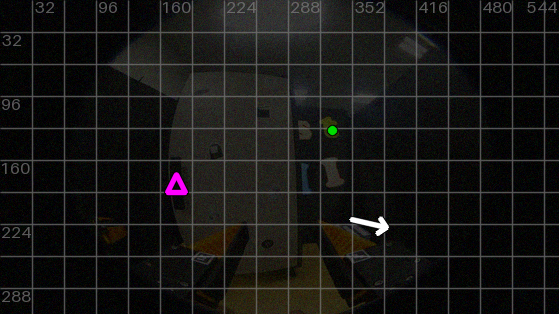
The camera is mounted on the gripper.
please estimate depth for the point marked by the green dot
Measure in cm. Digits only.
133.2
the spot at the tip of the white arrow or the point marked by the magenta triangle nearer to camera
point marked by the magenta triangle
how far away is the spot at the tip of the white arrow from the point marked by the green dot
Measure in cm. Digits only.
113.3
